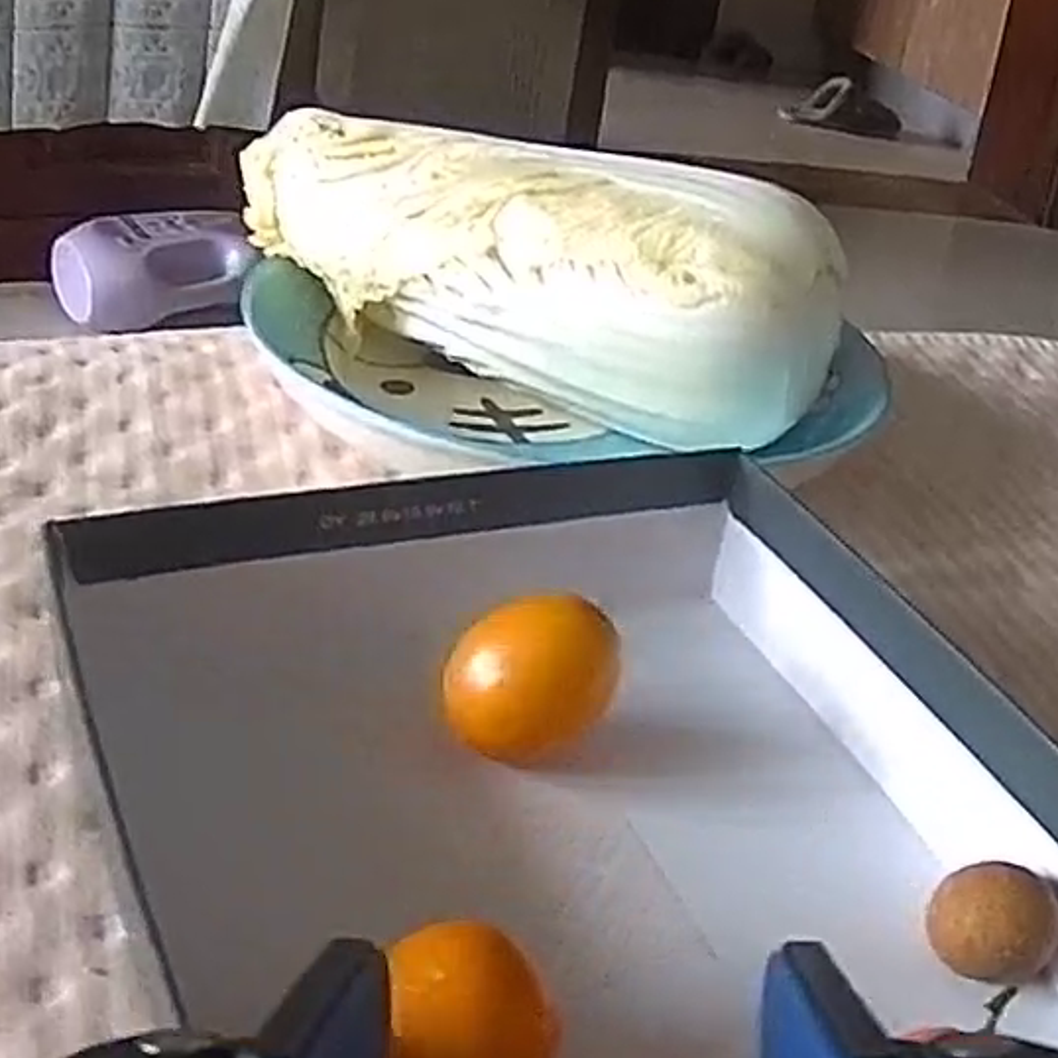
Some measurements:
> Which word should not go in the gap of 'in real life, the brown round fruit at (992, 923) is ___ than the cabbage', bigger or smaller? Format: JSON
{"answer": "bigger"}
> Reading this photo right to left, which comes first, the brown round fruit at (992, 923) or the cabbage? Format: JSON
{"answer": "the brown round fruit"}
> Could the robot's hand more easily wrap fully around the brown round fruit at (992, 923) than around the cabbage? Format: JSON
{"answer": "yes"}
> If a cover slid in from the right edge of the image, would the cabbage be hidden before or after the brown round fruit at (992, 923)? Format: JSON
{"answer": "after"}
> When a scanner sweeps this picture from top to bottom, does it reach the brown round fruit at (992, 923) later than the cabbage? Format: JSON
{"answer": "yes"}
